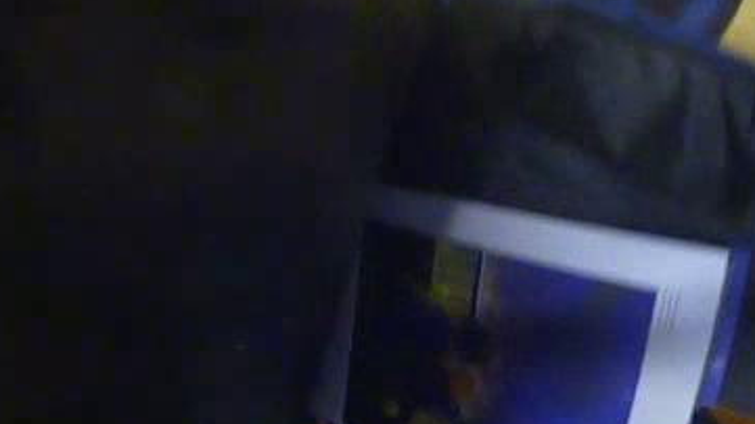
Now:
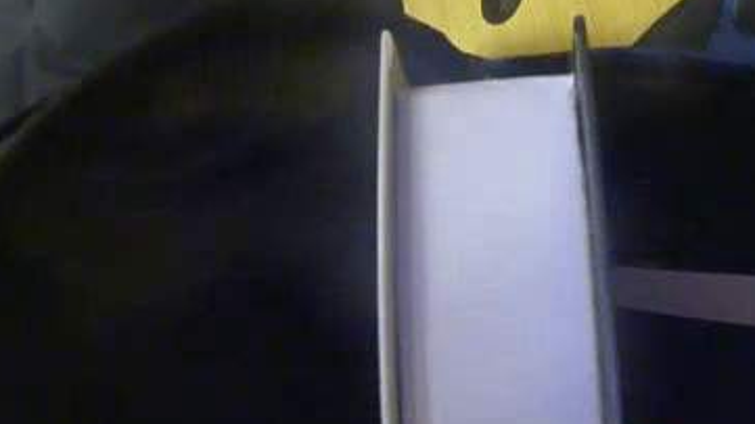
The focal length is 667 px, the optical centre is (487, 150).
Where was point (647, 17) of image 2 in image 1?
out of view
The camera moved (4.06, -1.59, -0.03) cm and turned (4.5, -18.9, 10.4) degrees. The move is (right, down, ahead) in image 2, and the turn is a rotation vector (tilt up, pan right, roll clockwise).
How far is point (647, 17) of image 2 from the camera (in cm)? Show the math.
Same point in image 1: out of view, so can't triangulate
Depth ≈ 35.7 cm
